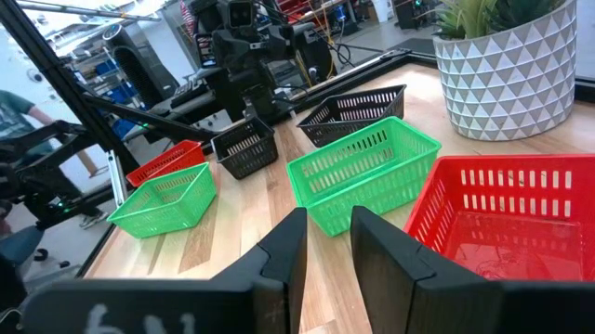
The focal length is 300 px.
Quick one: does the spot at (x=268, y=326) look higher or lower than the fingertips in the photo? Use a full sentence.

The spot at (x=268, y=326) is lower in the photo.

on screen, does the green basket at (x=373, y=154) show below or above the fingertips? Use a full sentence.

The green basket at (x=373, y=154) appears above the fingertips in the photo.

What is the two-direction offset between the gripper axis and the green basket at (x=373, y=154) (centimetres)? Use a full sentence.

In the gripper's own frame, pointing the fingers straight at the green basket at (x=373, y=154) calls for a shift of 8.7 cm to the right and 7.3 cm down.

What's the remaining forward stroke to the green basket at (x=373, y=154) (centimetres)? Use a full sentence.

The fingertips would draw level with the green basket at (x=373, y=154) after a forward move of 30.2 cm.

